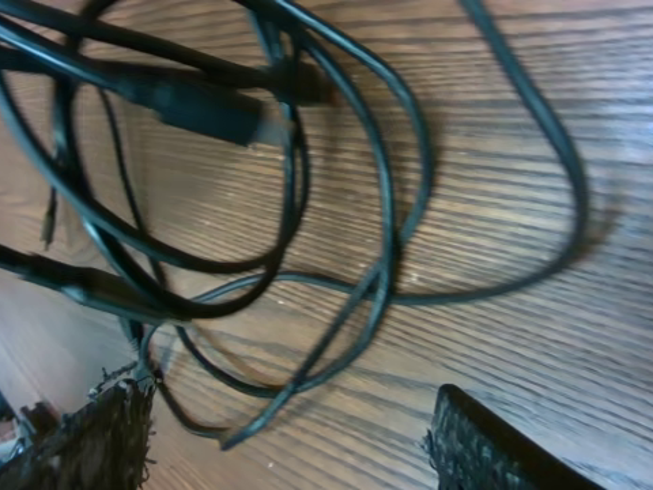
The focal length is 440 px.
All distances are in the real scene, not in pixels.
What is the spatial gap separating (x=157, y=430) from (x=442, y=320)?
8.74 inches

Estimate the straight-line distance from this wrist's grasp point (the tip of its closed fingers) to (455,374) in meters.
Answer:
0.076

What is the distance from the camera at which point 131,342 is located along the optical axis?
0.977 feet

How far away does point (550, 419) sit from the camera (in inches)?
5.28

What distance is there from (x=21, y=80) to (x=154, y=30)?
25.0 cm

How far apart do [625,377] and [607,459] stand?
24 millimetres

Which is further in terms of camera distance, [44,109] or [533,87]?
[44,109]

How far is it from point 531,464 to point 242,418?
18.7 centimetres

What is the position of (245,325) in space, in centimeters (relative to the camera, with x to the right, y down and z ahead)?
(-4.1, 4.0, 21.8)

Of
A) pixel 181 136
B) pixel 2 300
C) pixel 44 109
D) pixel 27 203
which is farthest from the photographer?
pixel 2 300

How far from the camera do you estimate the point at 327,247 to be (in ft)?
0.595

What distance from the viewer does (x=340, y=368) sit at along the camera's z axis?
0.182 m

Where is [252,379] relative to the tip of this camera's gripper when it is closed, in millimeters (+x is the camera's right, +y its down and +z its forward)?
(-31, 33, 124)

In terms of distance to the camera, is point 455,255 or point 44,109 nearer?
point 455,255

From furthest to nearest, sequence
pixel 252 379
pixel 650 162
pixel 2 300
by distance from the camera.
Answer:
pixel 2 300 → pixel 252 379 → pixel 650 162

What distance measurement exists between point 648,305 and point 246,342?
0.530ft

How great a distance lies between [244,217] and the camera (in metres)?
0.212

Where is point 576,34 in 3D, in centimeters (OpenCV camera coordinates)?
(6.7, -5.7, 12.2)

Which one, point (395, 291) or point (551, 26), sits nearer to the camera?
point (551, 26)

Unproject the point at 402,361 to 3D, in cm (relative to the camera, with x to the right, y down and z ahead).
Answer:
(2.7, 4.3, 16.4)

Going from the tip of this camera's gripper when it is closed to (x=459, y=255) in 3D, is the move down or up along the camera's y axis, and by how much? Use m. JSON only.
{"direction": "up", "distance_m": 0.031}

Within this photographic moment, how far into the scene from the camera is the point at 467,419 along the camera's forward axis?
3.07 inches

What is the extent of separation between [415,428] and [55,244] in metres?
0.351

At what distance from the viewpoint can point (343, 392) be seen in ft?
0.599

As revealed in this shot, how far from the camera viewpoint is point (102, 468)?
0.073 meters

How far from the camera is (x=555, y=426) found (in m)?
0.134

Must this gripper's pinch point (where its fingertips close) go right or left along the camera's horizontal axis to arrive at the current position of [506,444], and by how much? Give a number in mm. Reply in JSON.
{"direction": "right", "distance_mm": 34}
